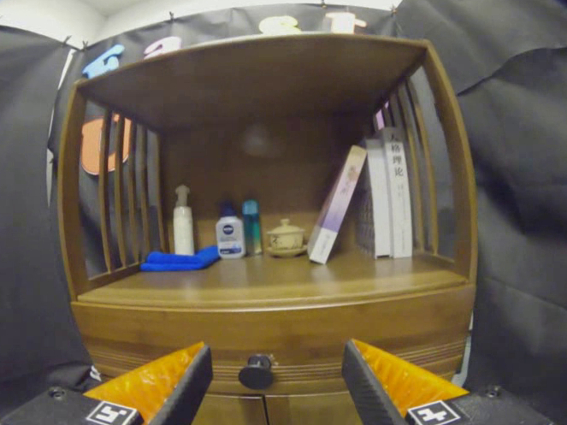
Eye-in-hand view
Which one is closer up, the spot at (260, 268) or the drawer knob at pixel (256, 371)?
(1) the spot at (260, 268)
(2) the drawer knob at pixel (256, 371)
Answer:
(2)
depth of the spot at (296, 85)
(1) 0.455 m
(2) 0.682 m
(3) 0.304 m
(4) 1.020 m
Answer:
(1)
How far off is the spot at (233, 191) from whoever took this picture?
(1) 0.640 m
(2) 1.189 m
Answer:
(1)
